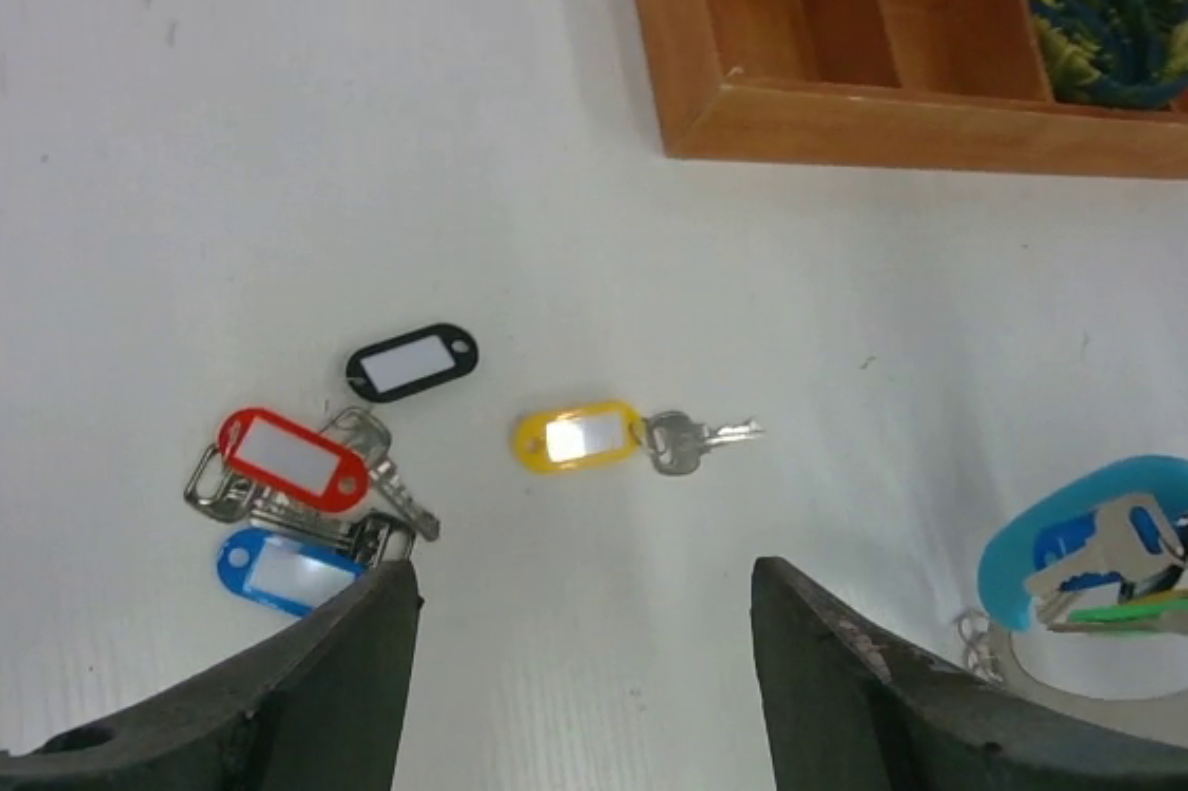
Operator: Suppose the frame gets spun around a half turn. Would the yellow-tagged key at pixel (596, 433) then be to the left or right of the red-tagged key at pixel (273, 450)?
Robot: Left
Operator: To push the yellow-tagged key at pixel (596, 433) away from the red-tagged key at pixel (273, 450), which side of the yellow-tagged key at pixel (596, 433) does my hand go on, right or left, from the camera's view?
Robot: Left
